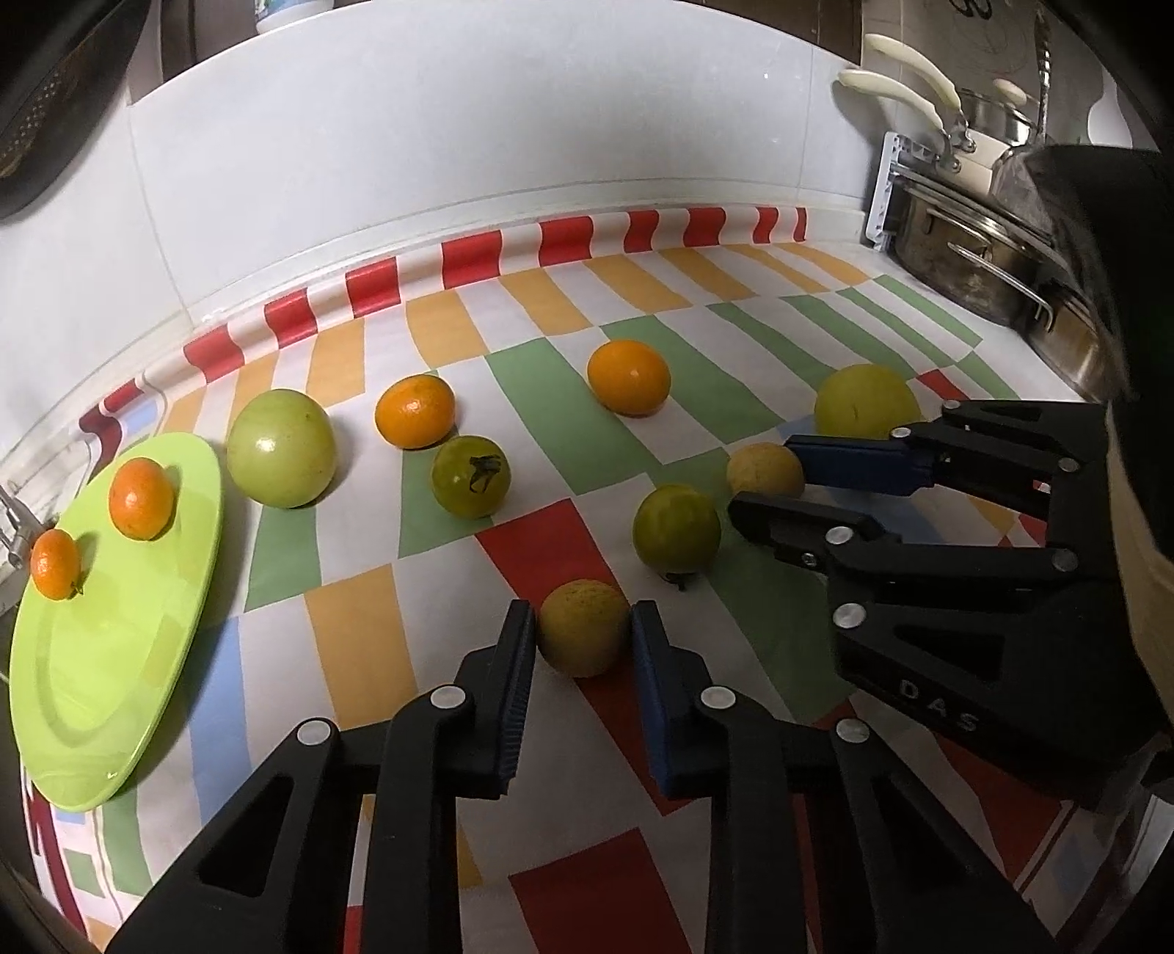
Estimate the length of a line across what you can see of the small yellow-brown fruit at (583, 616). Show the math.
True span ~ 2.7 cm
Edge pixels: (583, 579), (583, 678)
Span in the image = 678 - 579 = 99 px
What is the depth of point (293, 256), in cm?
24.2
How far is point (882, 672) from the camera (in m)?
0.070
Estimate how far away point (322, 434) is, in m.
0.157
